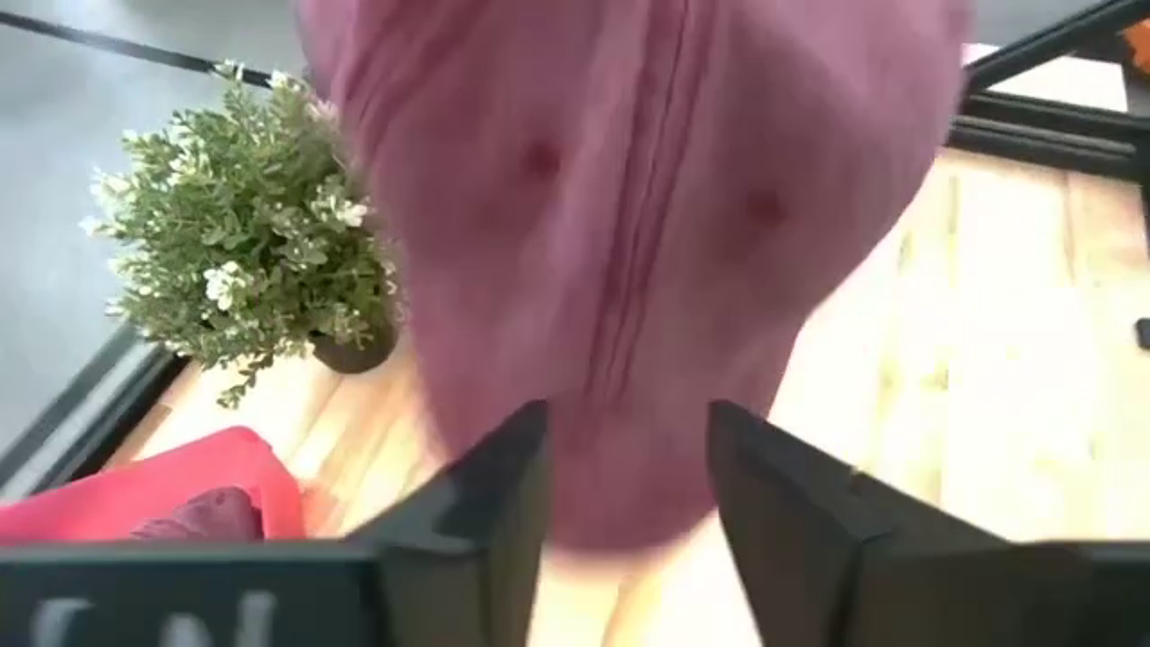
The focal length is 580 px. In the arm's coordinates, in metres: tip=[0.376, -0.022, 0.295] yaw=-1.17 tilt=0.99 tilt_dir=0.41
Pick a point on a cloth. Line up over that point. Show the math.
Cloth: at (644, 160)
Going straight down, the gripper lands: below the picture
Gap right in the picture ≈ 0.003 m
Gap up in the picture ≈ 0.049 m
Picture right, in the arm's axes = (cos(yaw), sin(yaw)) = (cos(-1.17), sin(-1.17)) = (0.390, -0.921)
Picture up, in the arm's axes = (-sin(yaw), cos(yaw)) = (0.921, 0.390)
Move = gap right × picture right + gap up × picture up = 0.003 × (0.390, -0.921) + 0.049 × (0.921, 0.390) = (0.046, 0.016) m
Goal = tip + move = (0.376, -0.022) + (0.046, 0.016) = (0.422, -0.006) m
Distance to move = √(0.046² + 0.016²) = 0.049 m
Lined up already (within 0.02 m)? 0.049 ≥ 0.02, so no
